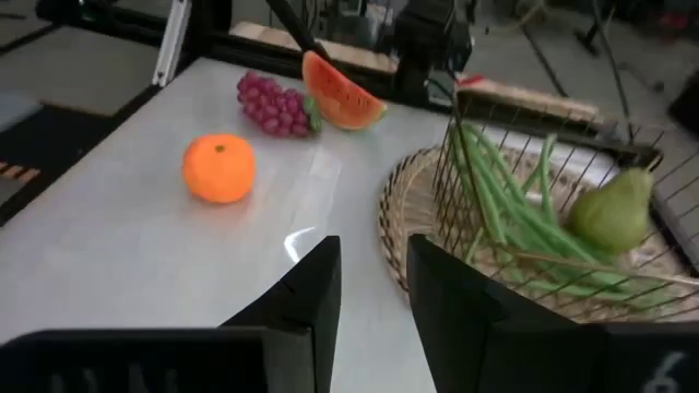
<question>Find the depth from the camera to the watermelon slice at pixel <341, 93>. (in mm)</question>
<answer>485mm</answer>
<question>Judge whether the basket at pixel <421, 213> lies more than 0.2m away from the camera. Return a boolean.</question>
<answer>true</answer>
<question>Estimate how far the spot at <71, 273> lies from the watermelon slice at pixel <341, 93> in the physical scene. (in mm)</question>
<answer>357mm</answer>
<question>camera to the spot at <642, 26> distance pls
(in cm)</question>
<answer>383.3cm</answer>
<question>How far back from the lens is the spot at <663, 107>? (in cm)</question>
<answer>284.6cm</answer>
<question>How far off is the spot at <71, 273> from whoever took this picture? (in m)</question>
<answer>0.295m</answer>
